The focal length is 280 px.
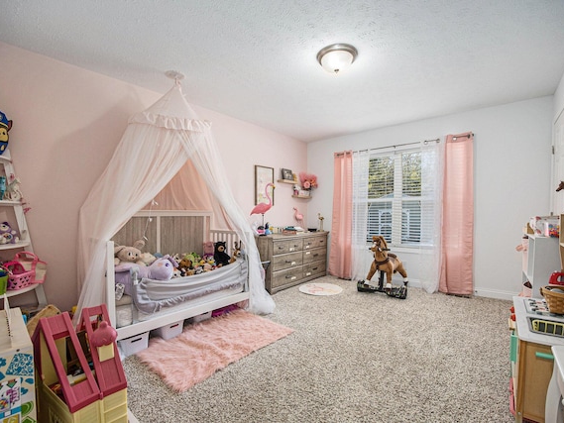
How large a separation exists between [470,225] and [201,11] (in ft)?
12.6

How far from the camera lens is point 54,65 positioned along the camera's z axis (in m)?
2.40

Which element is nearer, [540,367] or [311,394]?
[540,367]

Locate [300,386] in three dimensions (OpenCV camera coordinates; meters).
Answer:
(0.12, 1.14, 1.80)

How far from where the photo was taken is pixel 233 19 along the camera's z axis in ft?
6.26

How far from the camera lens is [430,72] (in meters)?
2.67

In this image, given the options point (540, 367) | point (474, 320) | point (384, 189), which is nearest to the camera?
point (540, 367)

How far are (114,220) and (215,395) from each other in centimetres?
148

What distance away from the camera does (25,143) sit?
89.1 inches

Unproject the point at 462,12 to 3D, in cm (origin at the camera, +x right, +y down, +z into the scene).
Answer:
(119, -132, 185)

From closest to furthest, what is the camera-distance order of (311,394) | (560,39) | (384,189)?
(311,394) < (560,39) < (384,189)

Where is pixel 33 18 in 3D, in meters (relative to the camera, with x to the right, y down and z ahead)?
(-1.74, -1.35, 1.88)

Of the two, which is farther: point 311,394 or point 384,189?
point 384,189

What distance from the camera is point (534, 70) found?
2.67 m

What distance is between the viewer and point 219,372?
194 cm

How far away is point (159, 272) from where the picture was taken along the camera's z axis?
235 cm

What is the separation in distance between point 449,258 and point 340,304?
1.71 m

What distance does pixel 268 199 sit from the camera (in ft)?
14.7

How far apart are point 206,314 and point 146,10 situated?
259cm

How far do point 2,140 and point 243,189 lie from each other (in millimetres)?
2581

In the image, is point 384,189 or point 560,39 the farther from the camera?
point 384,189

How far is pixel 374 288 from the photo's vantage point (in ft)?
12.5

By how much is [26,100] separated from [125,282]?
175 cm
